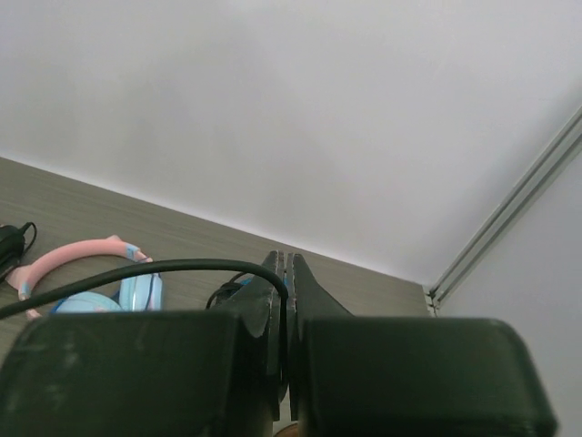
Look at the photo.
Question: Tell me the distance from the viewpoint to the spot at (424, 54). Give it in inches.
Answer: Approximately 21.3 in.

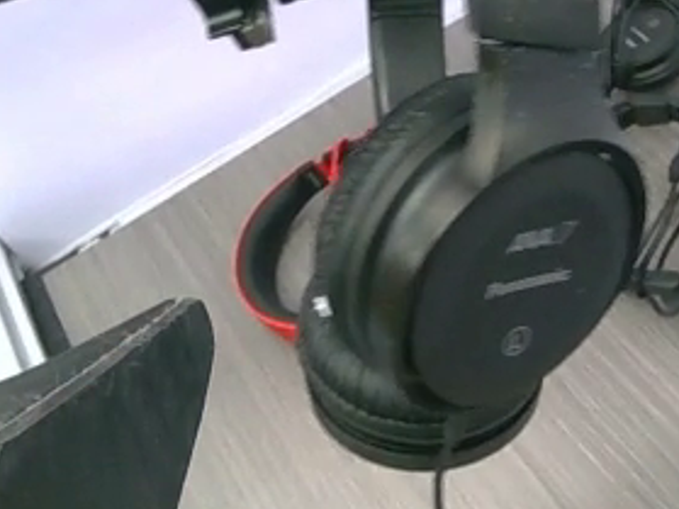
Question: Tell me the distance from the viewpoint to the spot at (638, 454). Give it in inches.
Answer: Approximately 22.8 in.

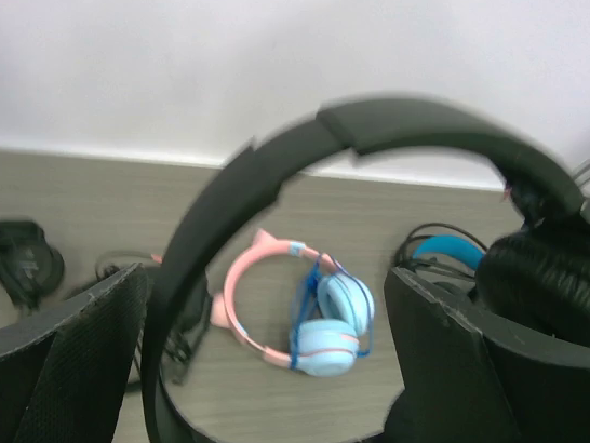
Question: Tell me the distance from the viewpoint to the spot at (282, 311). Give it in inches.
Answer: Approximately 23.8 in.

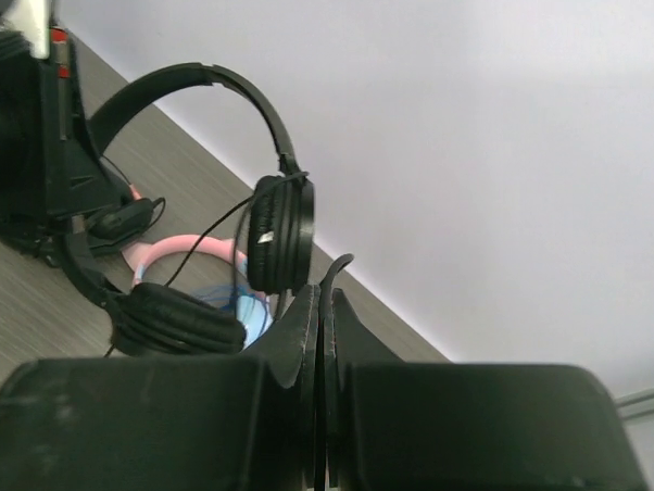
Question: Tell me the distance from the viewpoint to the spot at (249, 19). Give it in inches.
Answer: Approximately 24.4 in.

